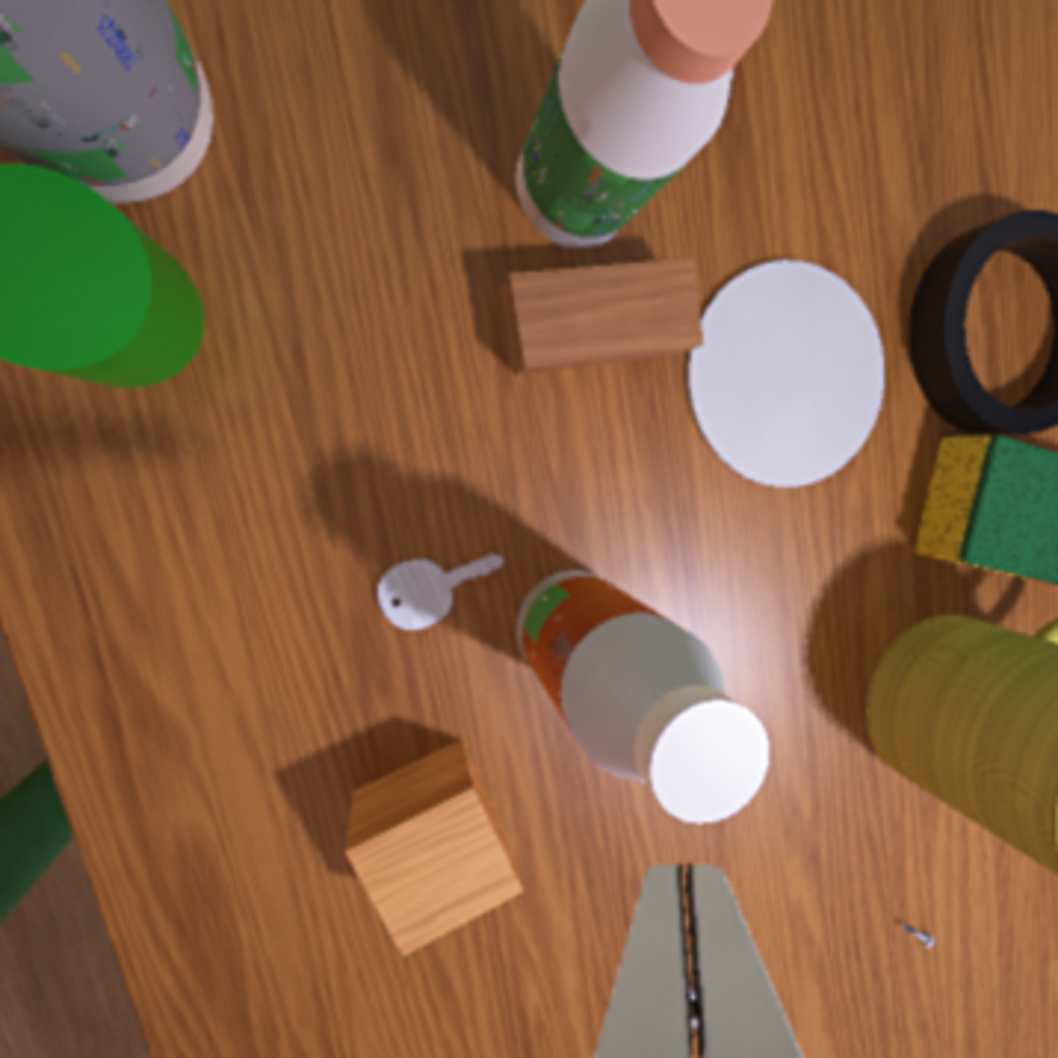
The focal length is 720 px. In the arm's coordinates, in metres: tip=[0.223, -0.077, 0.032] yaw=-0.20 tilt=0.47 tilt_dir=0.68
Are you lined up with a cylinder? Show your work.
Cylinder: pixel (57, 279)
Spot straight below the gripper: (575, 714)
Offset right in the picture ≈ -0.128 m
Offset up in the picture ≈ 0.117 m
Picture right, in the arm's axes = (cos(yaw), sin(yaw)) = (cos(-0.20), sin(-0.20)) = (0.980, -0.199)
Picture up, in the arm's axes = (-sin(yaw), cos(yaw)) = (0.199, 0.980)
Move = offset right * picture right + offset up * picture up = -0.128 * (0.980, -0.199) + 0.117 * (0.199, 0.980) = (-0.102, 0.140) m
New position = tip + move = (0.223, -0.077) + (-0.102, 0.140) = (0.121, 0.063) m
Distance to move = sqrt((-0.102)^2 + 0.140^2) = 0.173 m
Lined up (within 0.02 m)? 0.173 >= 0.02, so no
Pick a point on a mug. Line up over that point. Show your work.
Mug: pixel (1029, 731)
Spot straight below the gripper: (575, 714)
Offset right in the picture ≈ 0.179 m
Offset up in the picture ≈ -0.030 m
Picture right, in the arm's axes = (cos(yaw), sin(yaw)) = (cos(-0.20), sin(-0.20)) = (0.980, -0.199)
Picture up, in the arm's axes = (-sin(yaw), cos(yaw)) = (0.199, 0.980)
Move = offset right * picture right + offset up * picture up = 0.179 * (0.980, -0.199) + (-0.030) * (0.199, 0.980) = (0.169, -0.065) m
New position = tip + move = (0.223, -0.077) + (0.169, -0.065) = (0.392, -0.142) m
Distance to move = sqrt(0.169^2 + (-0.065)^2) = 0.181 m
Lined up before the move (within 0.02 m)? 0.181 >= 0.02, so no
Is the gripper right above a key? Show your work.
Key: pixel (427, 589)
Spot straight below the gripper: (575, 714)
Offset right in the picture ≈ -0.036 m
Offset up in the picture ≈ 0.019 m
Picture right, in the arm's axes = (cos(yaw), sin(yaw)) = (cos(-0.20), sin(-0.20)) = (0.980, -0.199)
Picture up, in the arm's axes = (-sin(yaw), cos(yaw)) = (0.199, 0.980)
Move = offset right * picture right + offset up * picture up = -0.036 * (0.980, -0.199) + 0.019 * (0.199, 0.980) = (-0.031, 0.026) m
New position = tip + move = (0.223, -0.077) + (-0.031, 0.026) = (0.192, -0.051) m
Distance to move = sqrt((-0.031)^2 + 0.026^2) = 0.040 m
Lined up (within 0.02 m)? 0.040 >= 0.02, so no
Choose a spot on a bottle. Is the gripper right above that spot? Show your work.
Bottle: pixel (642, 695)
Spot straight below the gripper: (575, 714)
Offset right in the picture ≈ 0.013 m
Offset up in the picture ≈ 0.011 m
Picture right, in the arm's axes = (cos(yaw), sin(yaw)) = (cos(-0.20), sin(-0.20)) = (0.980, -0.199)
Picture up, in the arm's axes = (-sin(yaw), cos(yaw)) = (0.199, 0.980)
Move = offset right * picture right + offset up * picture up = 0.013 * (0.980, -0.199) + 0.011 * (0.199, 0.980) = (0.015, 0.008) m
New position = tip + move = (0.223, -0.077) + (0.015, 0.008) = (0.238, -0.069) m
Distance to move = sqrt(0.015^2 + 0.008^2) = 0.017 m
Lined up (within 0.02 m)? 0.017 < 0.02, so yes
